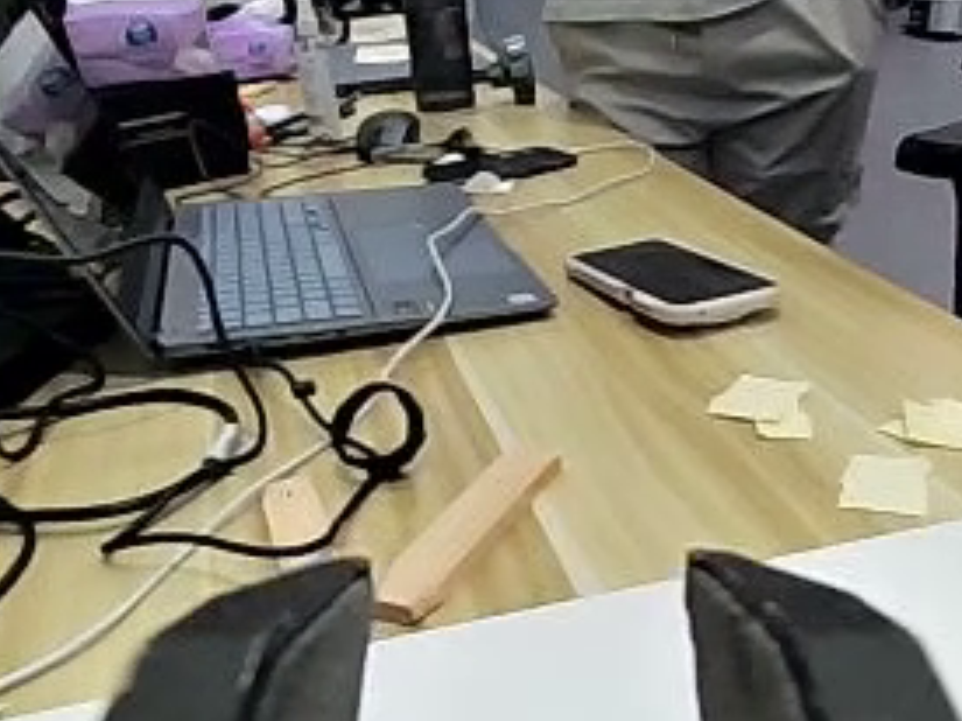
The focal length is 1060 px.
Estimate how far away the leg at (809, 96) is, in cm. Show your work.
Actual span ≈ 15.8 cm
Opposite edges: (725, 85), (868, 105)
Span in the image = sqrt((868 - 725)^2 + (105 - 85)^2) = 144 px
Depth = focal length * actual span / span in the image = 1060 * 15.8 / 144 = 116.3 cm
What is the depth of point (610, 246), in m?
0.745
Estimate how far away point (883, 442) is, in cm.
50.2
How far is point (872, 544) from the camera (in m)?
0.415
